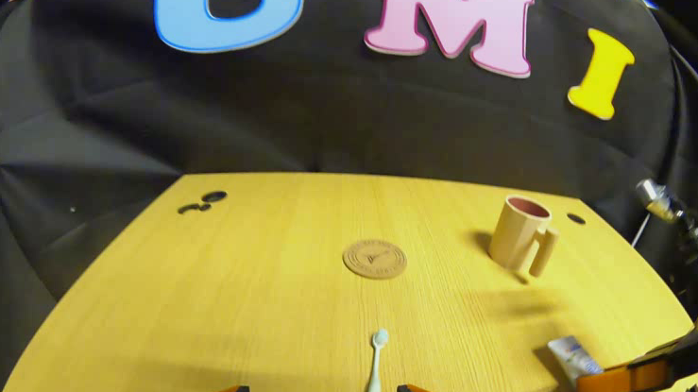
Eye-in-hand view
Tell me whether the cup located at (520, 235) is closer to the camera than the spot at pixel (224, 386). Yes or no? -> No.
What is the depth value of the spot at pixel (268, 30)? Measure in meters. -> 0.462 meters.
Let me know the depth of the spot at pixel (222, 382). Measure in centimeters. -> 20.5 centimeters.
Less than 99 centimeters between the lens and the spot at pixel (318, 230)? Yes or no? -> Yes.
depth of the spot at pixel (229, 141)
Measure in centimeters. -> 61.5 centimeters.
